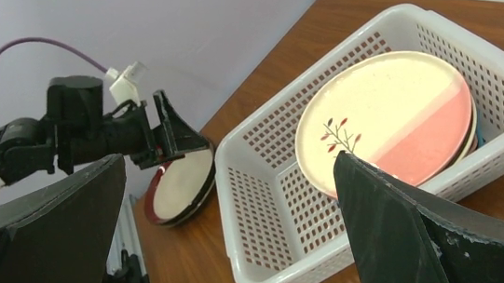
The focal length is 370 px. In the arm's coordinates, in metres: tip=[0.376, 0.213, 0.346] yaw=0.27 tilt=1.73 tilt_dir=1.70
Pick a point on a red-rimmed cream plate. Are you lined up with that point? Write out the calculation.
Red-rimmed cream plate: pixel (397, 110)
Spot straight below the gripper: below the picture
Gap right in the picture ≈ 0.052 m
Gap up in the picture ≈ 0.232 m
Picture right, in the arm's axes = (cos(yaw), sin(yaw)) = (cos(0.27), sin(0.27)) = (0.964, 0.267)
Picture up, in the arm's axes = (-sin(yaw), cos(yaw)) = (-0.267, 0.964)
Move = gap right * picture right + gap up * picture up = 0.052 * (0.964, 0.267) + 0.232 * (-0.267, 0.964) = (-0.012, 0.238) m
Goal = tip + move = (0.376, 0.213) + (-0.012, 0.238) = (0.364, 0.451) m
Length of the move = sqrt((-0.012)^2 + 0.238^2) = 0.238 m
Lined up (within 0.02 m)? 0.238 >= 0.02, so no
